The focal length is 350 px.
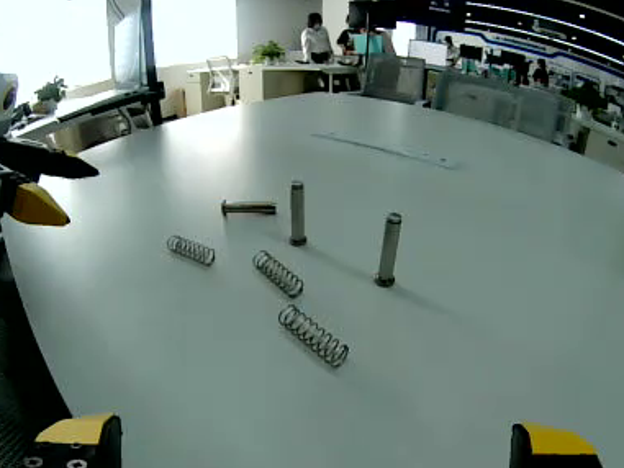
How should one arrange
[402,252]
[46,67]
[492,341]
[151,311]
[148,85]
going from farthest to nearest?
[46,67]
[148,85]
[402,252]
[151,311]
[492,341]

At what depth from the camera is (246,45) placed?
4616 mm

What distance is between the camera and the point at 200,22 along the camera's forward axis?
4.045 meters

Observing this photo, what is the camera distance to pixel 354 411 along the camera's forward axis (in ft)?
0.567

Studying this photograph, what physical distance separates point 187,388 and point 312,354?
3.17 inches

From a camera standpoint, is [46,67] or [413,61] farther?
[46,67]

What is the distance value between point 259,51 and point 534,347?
478.7 cm

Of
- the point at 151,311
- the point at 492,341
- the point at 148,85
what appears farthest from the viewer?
the point at 148,85

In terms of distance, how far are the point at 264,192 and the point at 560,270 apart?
35.5 centimetres

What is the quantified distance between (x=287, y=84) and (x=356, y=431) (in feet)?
14.031

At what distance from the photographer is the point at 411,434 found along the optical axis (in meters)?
0.158

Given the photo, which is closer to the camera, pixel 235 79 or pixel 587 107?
pixel 587 107

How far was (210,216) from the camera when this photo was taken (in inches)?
14.56

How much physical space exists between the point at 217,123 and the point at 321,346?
717 mm

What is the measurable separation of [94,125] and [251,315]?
9.635ft

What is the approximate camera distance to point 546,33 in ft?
13.835

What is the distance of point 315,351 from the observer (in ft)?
0.679

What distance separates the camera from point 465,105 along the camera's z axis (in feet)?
3.484

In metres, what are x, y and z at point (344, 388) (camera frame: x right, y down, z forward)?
(0.019, 0.090, 0.187)

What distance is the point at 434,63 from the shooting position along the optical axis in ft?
8.656

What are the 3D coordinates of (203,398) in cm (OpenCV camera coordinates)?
(-6.2, 9.4, 17.7)

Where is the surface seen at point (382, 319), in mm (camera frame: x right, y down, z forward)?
(50, 60, 237)

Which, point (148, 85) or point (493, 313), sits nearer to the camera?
point (493, 313)
